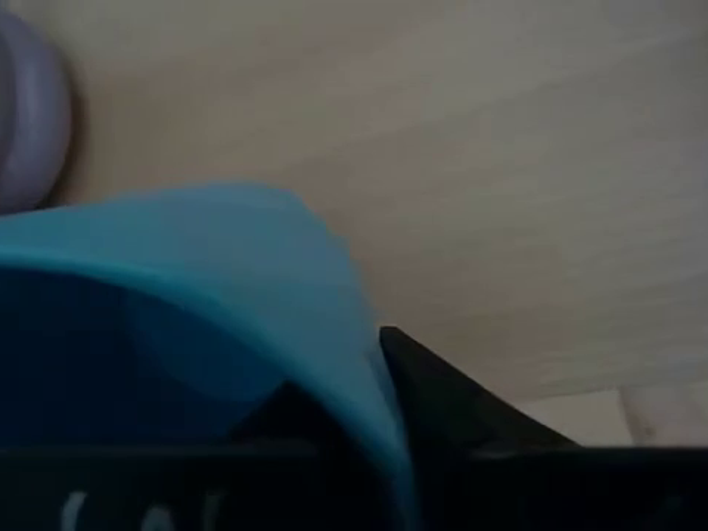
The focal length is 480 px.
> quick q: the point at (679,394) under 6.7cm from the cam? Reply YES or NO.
NO
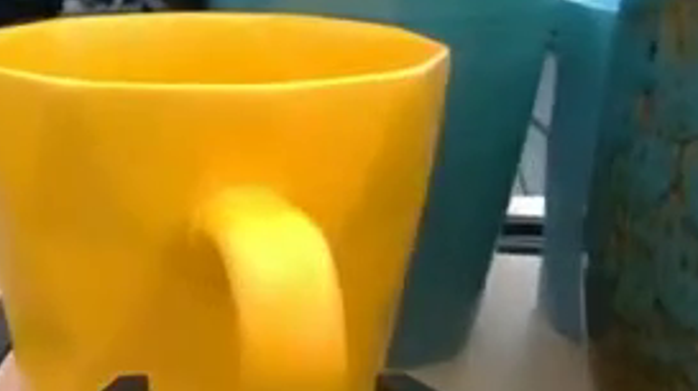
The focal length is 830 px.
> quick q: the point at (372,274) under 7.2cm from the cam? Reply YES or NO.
NO
